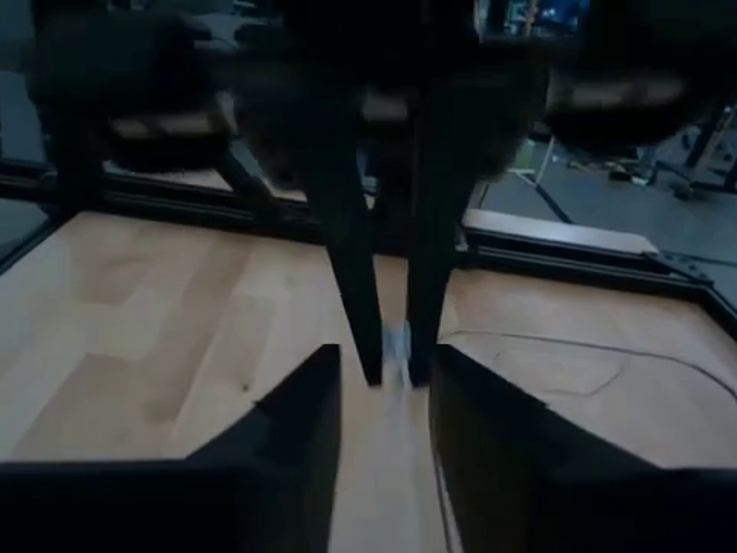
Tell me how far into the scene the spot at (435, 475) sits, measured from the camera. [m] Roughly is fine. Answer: It's roughly 0.32 meters from the lens.
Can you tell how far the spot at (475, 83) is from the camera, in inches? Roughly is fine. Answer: The camera is 5 inches from the spot at (475, 83).
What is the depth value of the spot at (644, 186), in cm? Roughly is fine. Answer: About 390 centimeters from the camera.
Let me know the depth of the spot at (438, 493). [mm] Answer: Maybe 311 millimeters.
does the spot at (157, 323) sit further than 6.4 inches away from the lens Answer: Yes.
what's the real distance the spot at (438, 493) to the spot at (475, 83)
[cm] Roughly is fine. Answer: About 26 centimeters.
